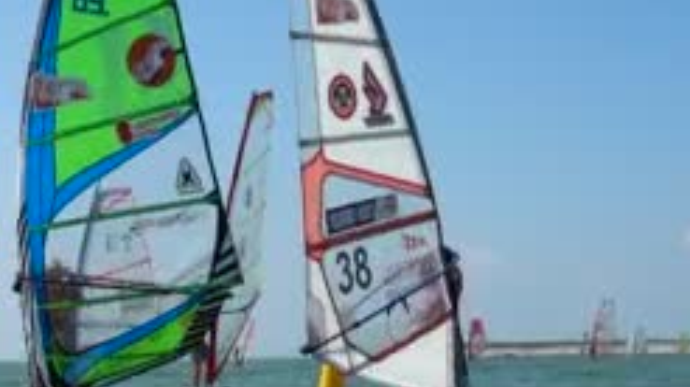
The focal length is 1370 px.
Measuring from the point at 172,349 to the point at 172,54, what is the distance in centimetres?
388

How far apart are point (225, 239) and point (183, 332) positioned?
54.8 inches

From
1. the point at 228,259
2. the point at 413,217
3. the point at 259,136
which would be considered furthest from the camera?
the point at 259,136

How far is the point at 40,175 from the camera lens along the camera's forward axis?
17146 mm

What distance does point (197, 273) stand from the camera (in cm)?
1771

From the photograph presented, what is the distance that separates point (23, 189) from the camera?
17113 mm

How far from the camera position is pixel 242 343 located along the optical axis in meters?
38.0

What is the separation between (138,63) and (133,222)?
6.59 ft

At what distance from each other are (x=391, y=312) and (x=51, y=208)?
493 cm

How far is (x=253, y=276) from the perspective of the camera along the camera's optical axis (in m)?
26.3

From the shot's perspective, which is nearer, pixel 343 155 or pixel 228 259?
pixel 343 155

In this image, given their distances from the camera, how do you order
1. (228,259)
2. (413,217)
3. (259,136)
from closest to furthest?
(413,217) < (228,259) < (259,136)

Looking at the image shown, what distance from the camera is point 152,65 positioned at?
685 inches

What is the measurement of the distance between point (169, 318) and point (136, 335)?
1.62 feet

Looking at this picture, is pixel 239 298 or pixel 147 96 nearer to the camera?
pixel 147 96

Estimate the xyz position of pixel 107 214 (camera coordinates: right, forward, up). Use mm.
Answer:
(-3000, 17302, -266)

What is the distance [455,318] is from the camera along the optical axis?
14.9m

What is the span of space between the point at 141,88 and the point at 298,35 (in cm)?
291

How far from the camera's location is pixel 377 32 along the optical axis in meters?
15.1

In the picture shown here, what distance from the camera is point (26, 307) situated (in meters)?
17.6

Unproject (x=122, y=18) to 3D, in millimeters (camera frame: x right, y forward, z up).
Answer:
(-2791, 17285, 2184)

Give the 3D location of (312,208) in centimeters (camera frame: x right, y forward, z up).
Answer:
(-35, 1491, -17)
